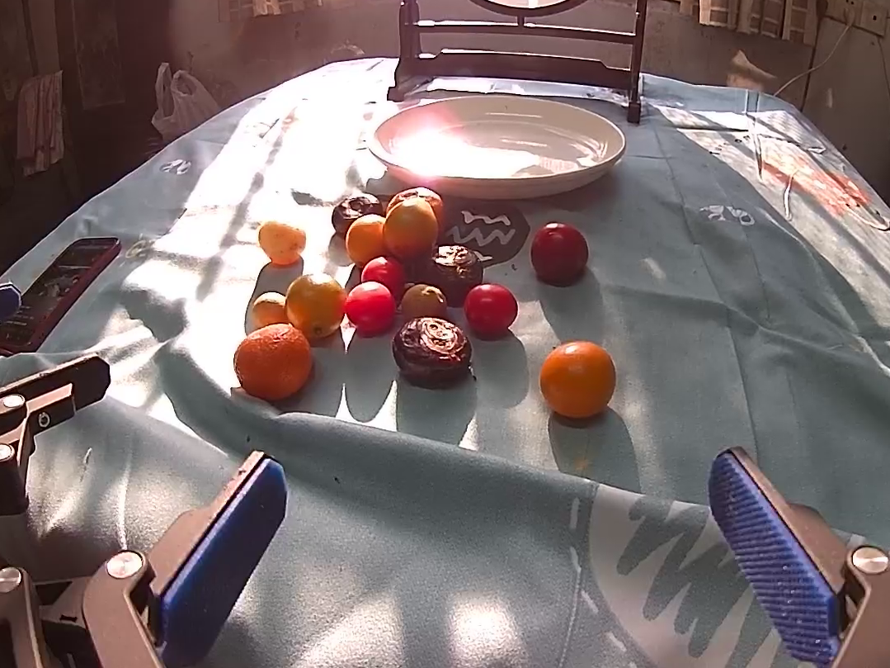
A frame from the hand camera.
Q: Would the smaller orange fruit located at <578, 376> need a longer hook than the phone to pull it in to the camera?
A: no
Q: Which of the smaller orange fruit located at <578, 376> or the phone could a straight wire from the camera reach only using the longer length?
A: the phone
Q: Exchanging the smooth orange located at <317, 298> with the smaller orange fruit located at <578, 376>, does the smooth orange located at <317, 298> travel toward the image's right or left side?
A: right
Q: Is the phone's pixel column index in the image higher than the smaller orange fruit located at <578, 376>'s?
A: no
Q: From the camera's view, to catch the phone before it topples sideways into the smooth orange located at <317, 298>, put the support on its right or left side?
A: right
